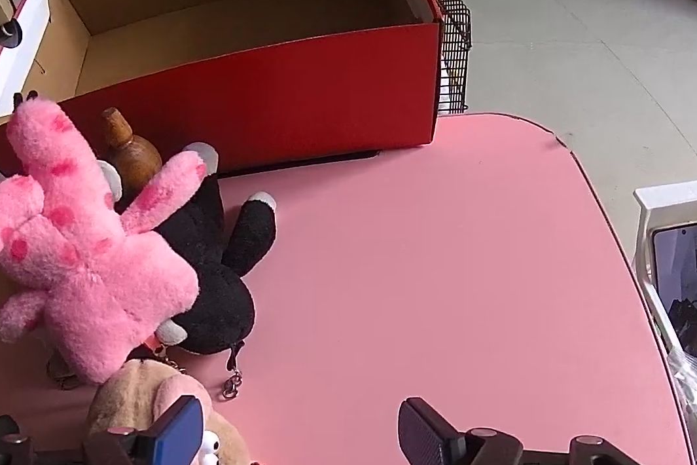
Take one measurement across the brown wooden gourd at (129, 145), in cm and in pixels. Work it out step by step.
Real size ≈ 2.3 cm
Opposite edges: (108, 161), (142, 137)
Apparent size = √((142 - 108)² + (161 - 137)²) = 42 px
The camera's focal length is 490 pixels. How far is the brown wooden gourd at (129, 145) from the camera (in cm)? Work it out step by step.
Distance from the camera = focal length · real size / apparent size = 490 · 2.3 / 42 = 26.8 cm
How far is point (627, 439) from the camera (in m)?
0.20
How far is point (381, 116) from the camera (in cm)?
30.2
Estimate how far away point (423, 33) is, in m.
0.23
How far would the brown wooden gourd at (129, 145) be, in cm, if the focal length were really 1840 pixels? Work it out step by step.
Distance from the camera = focal length · real size / apparent size = 1840 · 2.3 / 42 = 100.8 cm
